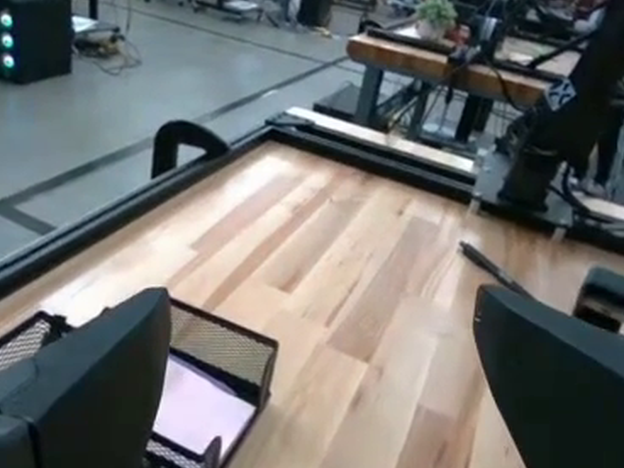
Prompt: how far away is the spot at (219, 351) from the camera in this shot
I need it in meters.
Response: Roughly 0.381 meters.

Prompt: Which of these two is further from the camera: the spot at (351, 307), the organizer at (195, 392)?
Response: The spot at (351, 307), it's more distant.

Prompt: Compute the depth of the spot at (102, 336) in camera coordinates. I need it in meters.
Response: Around 0.079 meters.

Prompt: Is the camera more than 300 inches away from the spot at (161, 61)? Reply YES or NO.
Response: NO.

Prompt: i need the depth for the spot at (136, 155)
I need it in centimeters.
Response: The depth is 273.8 centimeters.

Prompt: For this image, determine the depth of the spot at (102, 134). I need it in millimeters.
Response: Roughly 2875 millimeters from the viewpoint.

